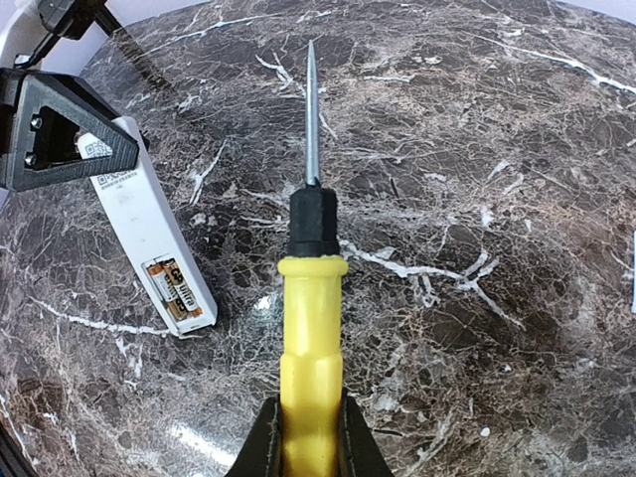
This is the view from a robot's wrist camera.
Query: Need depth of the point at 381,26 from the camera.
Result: 31.0 centimeters
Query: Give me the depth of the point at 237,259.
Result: 25.2 centimeters
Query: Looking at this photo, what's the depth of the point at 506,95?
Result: 23.8 centimeters
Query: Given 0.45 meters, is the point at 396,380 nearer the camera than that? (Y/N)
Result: Y
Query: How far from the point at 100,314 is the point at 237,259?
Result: 15.3 centimeters
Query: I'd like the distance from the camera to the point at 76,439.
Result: 23.2 centimeters
